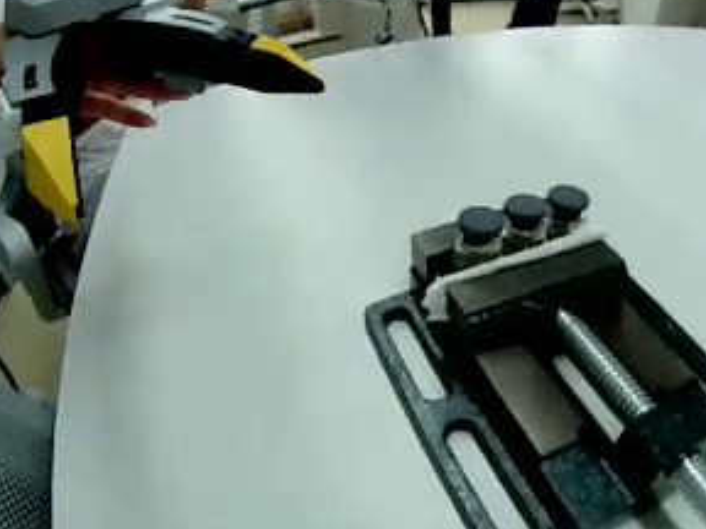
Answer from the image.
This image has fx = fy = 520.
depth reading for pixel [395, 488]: 0.186 m
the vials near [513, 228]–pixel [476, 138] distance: 0.216 m
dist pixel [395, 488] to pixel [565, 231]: 0.131 m
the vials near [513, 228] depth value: 0.213 m
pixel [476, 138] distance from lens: 0.407 m
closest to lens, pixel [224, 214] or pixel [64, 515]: pixel [64, 515]
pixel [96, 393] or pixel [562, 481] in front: pixel [562, 481]
